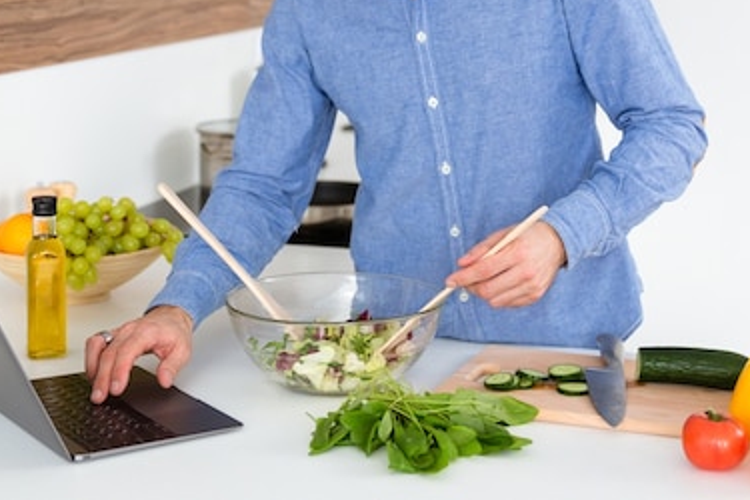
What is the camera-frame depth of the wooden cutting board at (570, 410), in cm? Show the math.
Edge pixels: (448, 377), (727, 412)
True span across the view ≈ 28.1 cm
Span in pixels = √((727 - 448)² + (412 - 377)²) = 281 px
Focal length ≈ 1470 px
Depth = focal length · true span / span in pixels = 1470 · 28.1 / 281 = 147.0 cm
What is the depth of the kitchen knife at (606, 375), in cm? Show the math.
Edge pixels: (602, 334), (611, 427)
True span across the view ≈ 9.1 cm
Span in pixels = √((611 - 602)² + (427 - 334)²) = 93 px
Depth = focal length · true span / span in pixels = 1470 · 9.1 / 93 = 143.8 cm
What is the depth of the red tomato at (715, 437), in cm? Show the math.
Edge pixels: (680, 440), (749, 440)
True span across the view ≈ 6.1 cm
Span in pixels = 749 - 680 = 69 px
Depth = focal length · true span / span in pixels = 1470 · 6.1 / 69 = 130.0 cm
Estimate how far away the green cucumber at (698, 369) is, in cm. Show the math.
Edge pixels: (635, 358), (743, 368)
True span across the view ≈ 11.0 cm
Span in pixels = √((743 - 635)² + (368 - 358)²) = 108 px
Depth = focal length · true span / span in pixels = 1470 · 11.0 / 108 = 149.7 cm
